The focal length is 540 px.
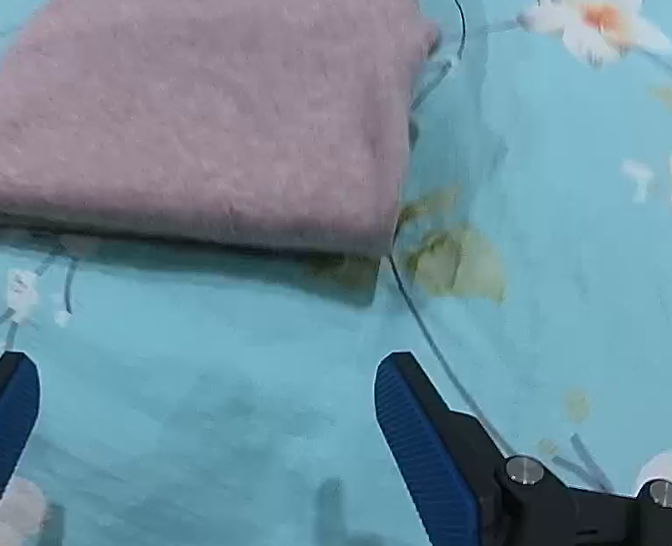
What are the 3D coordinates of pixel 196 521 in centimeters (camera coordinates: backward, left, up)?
(-16.2, 4.2, -8.3)

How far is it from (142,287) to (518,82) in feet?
0.706

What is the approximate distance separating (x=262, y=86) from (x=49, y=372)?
15.5cm

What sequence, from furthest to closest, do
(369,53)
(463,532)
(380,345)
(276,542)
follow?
(369,53) → (380,345) → (276,542) → (463,532)

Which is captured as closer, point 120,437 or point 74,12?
point 120,437

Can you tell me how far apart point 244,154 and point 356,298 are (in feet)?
0.243

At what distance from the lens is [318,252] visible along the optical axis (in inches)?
8.62

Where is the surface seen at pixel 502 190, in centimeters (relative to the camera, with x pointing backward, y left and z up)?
(-23.2, -7.5, 3.4)

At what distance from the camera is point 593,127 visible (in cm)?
24.7

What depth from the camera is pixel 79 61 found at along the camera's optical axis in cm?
24.1

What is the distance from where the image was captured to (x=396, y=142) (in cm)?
22.1

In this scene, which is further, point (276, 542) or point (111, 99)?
point (111, 99)

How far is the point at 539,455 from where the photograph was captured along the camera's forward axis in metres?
0.170

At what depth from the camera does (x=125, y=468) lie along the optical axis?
0.557 feet

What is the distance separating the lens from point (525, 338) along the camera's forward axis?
0.195m

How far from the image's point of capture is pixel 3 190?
0.201 meters

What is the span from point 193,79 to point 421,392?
7.60 inches

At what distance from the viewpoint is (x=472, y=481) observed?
0.266 feet

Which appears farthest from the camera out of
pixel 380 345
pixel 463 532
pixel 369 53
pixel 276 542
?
pixel 369 53

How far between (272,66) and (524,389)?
0.178 metres

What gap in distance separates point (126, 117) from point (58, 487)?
16.1 centimetres

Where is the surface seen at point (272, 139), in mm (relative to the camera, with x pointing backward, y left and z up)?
(-221, 26, 56)

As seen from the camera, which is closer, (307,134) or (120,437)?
(120,437)
